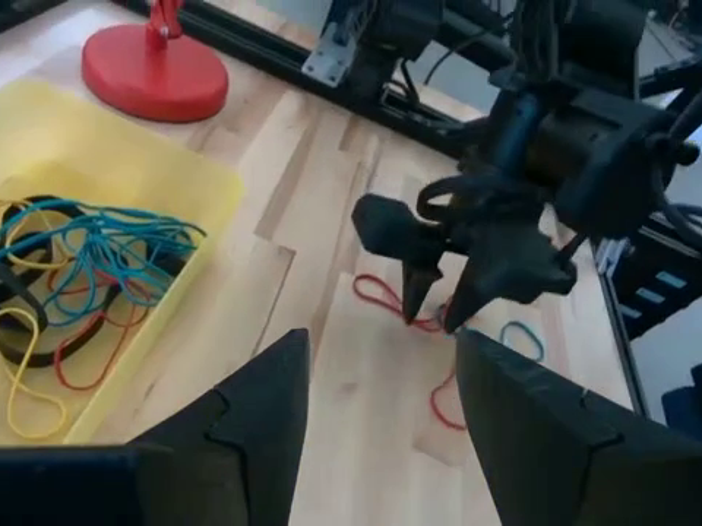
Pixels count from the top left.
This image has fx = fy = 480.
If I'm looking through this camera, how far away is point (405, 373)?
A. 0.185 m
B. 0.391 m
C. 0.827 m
B
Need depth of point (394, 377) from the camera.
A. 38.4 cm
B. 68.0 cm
A
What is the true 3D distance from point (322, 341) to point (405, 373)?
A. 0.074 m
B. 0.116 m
A
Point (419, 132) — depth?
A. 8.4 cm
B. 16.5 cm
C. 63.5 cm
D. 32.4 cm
C
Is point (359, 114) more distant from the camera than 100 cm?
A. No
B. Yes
A
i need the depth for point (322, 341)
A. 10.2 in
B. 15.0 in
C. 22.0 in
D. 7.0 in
B
